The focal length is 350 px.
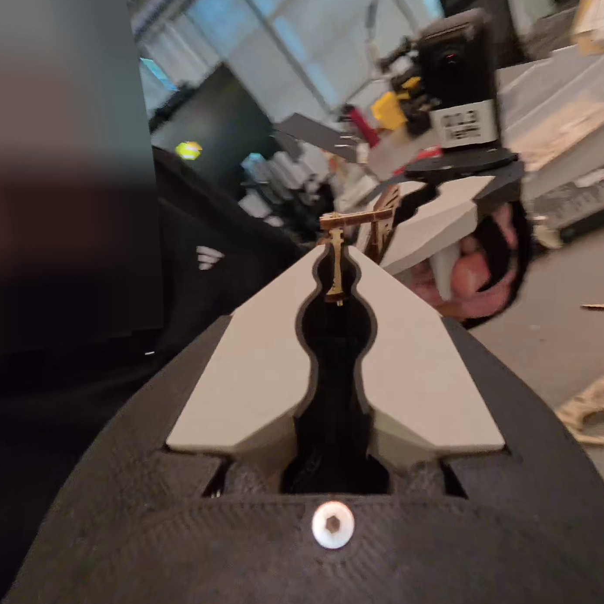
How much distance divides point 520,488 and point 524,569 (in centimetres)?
1.4

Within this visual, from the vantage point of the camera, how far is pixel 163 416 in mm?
73

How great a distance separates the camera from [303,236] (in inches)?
97.88

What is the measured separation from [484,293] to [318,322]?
0.581 ft

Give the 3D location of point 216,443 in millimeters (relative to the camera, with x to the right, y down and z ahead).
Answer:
(-15, 25, 67)

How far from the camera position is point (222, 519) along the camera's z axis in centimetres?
5.3

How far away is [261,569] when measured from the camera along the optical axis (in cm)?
4.8

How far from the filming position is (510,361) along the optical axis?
1.170ft

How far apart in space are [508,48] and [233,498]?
189.8 centimetres

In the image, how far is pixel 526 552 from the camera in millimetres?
46

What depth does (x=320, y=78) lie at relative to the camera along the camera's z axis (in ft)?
15.206

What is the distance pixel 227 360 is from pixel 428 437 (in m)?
0.046

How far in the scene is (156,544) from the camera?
5.2 cm

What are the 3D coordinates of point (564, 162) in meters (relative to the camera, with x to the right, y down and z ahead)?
(0.437, -0.231, 0.523)

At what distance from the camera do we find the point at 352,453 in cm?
36.5

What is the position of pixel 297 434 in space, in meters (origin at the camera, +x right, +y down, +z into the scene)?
(0.000, 0.026, 0.072)

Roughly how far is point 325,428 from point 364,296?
0.287 metres
